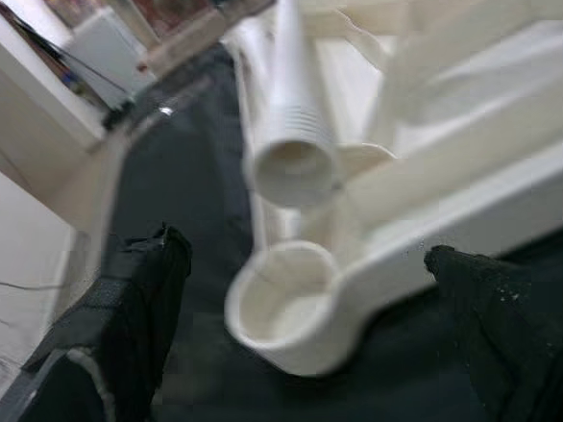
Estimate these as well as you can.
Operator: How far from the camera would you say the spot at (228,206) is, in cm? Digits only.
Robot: 32.7
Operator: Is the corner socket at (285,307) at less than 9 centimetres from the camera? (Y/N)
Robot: N.
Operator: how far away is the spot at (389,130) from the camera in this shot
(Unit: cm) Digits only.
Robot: 25.1
